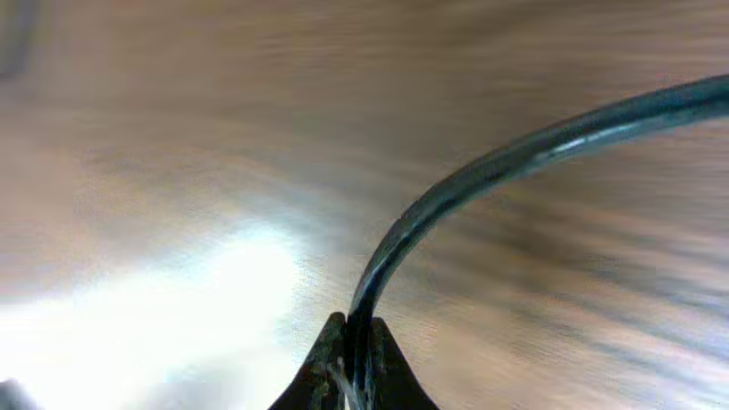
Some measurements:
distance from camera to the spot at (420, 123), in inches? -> 4.7 inches
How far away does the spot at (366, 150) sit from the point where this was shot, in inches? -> 5.2 inches
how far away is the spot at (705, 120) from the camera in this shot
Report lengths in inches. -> 3.1 inches
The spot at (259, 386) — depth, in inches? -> 7.1 inches
